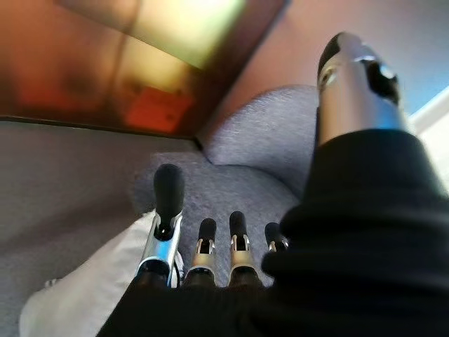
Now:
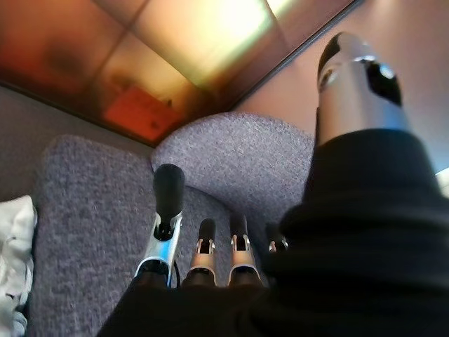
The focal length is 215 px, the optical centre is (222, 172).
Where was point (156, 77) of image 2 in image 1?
[162, 72]
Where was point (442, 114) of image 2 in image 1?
[440, 35]
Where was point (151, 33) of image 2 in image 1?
[150, 31]
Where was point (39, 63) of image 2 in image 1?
[60, 92]
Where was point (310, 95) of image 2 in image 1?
[311, 46]
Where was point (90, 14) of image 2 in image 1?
[93, 31]
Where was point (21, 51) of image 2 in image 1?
[41, 86]
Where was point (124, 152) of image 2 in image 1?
[184, 154]
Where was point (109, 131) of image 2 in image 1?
[133, 135]
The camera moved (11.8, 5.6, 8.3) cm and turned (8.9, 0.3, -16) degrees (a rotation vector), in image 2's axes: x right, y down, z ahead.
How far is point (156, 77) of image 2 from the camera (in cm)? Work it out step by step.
Match in image 1: (162, 72)
Lens distortion: small
With the camera's turn undone = (162, 72) rotated by (-8.9, -0.3, 16) degrees = (188, 98)
Disparity in x = 188 - 156 = 32 px
Pixels from centre = 188 - 222 = -34 px
Depth = (focal length * move right - pixels from centre * move ahead) / disparity = (215 * 11.8 - (-34) * 8.3) / 32 = (2537 - (-282.2)) / 32 = 2819.2 / 32 = 88.1 cm
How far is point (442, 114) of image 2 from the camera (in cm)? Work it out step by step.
Match in image 1: (440, 35)
Lens distortion: too large to triangulate
Depth by eye ≈ 67.3 cm
